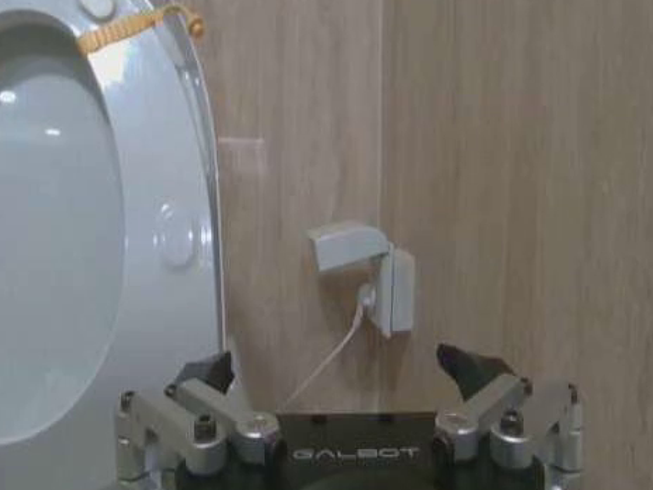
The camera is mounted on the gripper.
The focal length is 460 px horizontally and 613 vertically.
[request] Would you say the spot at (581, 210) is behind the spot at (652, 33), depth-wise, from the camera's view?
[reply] Yes
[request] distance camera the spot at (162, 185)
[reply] Roughly 16.8 inches
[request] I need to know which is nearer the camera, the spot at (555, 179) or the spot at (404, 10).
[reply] The spot at (555, 179)
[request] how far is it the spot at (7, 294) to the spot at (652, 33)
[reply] Roughly 22.9 inches
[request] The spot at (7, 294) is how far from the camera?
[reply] Roughly 17.7 inches
